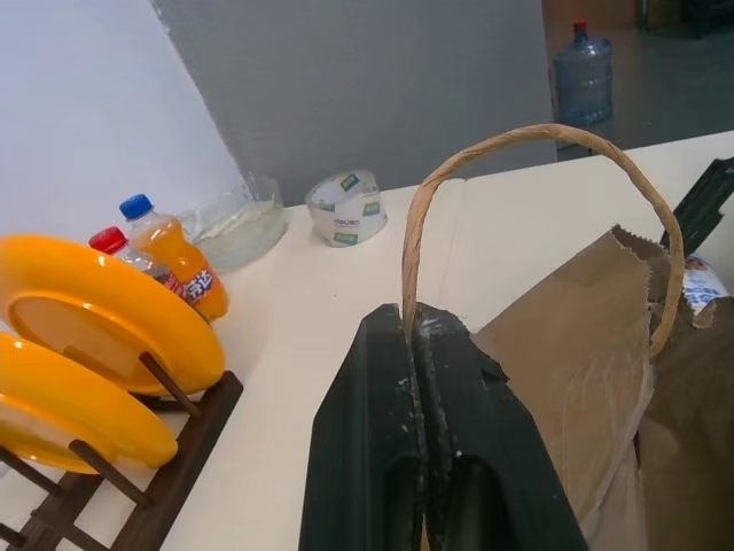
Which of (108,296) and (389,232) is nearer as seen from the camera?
(108,296)

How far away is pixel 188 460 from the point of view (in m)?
0.343

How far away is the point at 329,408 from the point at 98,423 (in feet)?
0.867

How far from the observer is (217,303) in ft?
1.661

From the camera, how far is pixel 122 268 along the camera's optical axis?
0.298m

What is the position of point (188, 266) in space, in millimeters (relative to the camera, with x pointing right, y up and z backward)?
(-185, 10, -472)

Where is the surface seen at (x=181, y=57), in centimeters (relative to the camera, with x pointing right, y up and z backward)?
(-27.8, 33.1, -67.8)

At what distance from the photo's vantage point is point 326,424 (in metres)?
0.066

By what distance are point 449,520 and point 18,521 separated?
437 mm

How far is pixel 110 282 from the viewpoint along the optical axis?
29.5cm

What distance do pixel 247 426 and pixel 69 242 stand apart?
0.631 feet

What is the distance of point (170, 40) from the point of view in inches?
26.10

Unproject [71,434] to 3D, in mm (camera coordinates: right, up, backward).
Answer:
(-180, -97, -273)

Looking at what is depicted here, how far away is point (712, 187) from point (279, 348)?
1.164ft

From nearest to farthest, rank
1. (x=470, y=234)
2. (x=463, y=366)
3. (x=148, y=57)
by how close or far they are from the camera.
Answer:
1. (x=463, y=366)
2. (x=470, y=234)
3. (x=148, y=57)

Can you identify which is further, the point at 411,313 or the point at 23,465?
the point at 23,465

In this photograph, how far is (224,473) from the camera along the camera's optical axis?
342 mm

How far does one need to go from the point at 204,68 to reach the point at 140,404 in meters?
0.576

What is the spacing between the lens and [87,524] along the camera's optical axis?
0.341 metres

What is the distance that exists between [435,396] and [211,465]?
342mm

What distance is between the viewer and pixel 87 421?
0.267 metres

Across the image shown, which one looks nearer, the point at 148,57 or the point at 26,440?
the point at 26,440

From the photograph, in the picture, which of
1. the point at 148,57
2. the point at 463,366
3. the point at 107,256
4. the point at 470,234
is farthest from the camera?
the point at 148,57
